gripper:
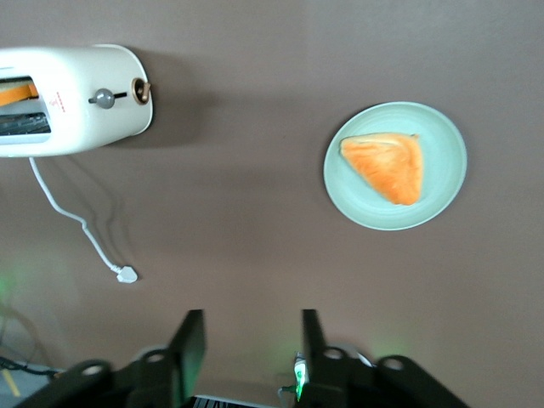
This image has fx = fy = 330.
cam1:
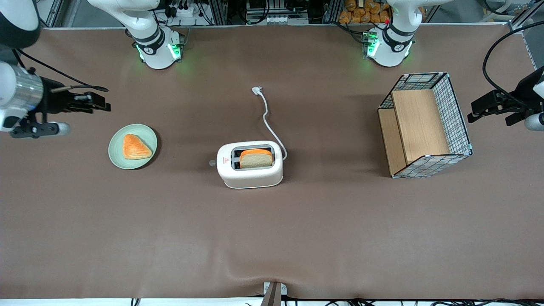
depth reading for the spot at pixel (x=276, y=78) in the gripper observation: 19 in
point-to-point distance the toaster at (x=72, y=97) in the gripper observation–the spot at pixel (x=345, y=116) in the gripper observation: 14 in
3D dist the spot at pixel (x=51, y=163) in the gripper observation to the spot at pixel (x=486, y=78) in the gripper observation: 29 in
